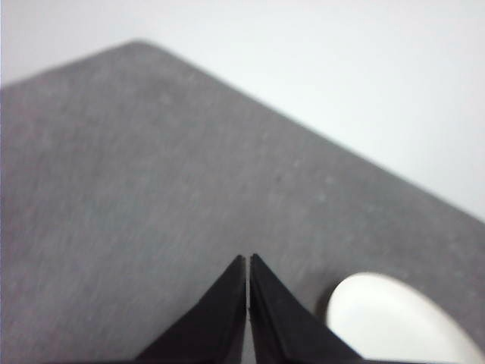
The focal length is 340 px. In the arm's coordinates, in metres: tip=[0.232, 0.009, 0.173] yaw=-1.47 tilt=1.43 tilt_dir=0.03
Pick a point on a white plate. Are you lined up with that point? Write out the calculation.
White plate: at (380, 315)
Where the gripper would land if lowered vertically: below the picture
Offset right in the picture ≈ 0.214 m
Offset up in the picture ≈ 0.153 m
Picture right, in the arm's axes = (cos(yaw), sin(yaw)) = (cos(-1.47), sin(-1.47)) = (0.101, -0.995)
Picture up, in the arm's axes = (-sin(yaw), cos(yaw)) = (0.995, 0.101)
Move = offset right × picture right + offset up × picture up = 0.214 × (0.101, -0.995) + 0.153 × (0.995, 0.101) = (0.174, -0.197) m
Target = tip + move = (0.232, 0.009) + (0.174, -0.197) = (0.406, -0.188) m
Length of the move = √(0.174² + (-0.197)²) = 0.263 m
Lined up (within 0.02 m)? 0.263 ≥ 0.02, so no
